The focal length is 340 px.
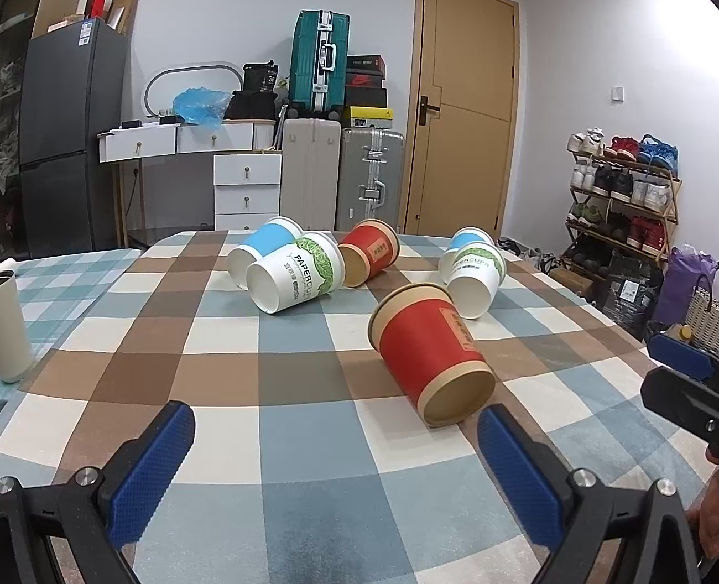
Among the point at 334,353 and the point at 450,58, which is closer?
the point at 334,353

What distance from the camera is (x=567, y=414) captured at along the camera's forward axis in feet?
0.83

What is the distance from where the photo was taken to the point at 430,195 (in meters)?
3.01

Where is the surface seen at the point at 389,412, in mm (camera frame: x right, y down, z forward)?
(23, 91, 246)

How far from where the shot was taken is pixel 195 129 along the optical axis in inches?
64.68

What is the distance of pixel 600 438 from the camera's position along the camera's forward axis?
221mm

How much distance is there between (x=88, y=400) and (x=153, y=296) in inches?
8.12

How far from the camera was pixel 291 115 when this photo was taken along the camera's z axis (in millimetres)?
1807

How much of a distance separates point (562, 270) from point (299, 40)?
7.525 ft

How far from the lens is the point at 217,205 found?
6.076ft

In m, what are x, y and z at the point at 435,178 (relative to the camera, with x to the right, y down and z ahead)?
(0.703, -1.045, 2.959)

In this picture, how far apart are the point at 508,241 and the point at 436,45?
6.853ft

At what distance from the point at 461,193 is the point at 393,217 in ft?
4.37

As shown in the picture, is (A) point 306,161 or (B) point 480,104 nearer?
(A) point 306,161

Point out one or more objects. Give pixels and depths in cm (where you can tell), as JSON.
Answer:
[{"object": "shoe rack", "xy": [624, 191]}, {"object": "dark grey fridge", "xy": [69, 135]}, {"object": "silver suitcase", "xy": [372, 179], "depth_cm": 199.6}, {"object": "blue plastic bag", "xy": [200, 105], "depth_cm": 166.7}, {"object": "tan wooden door", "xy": [465, 113], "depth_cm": 275.6}, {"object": "teal suitcase", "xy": [319, 67], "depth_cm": 172.7}]

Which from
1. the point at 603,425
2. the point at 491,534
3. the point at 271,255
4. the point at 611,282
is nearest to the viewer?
the point at 491,534

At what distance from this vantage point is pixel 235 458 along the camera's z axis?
0.613 ft

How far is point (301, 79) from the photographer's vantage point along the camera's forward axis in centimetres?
175.6
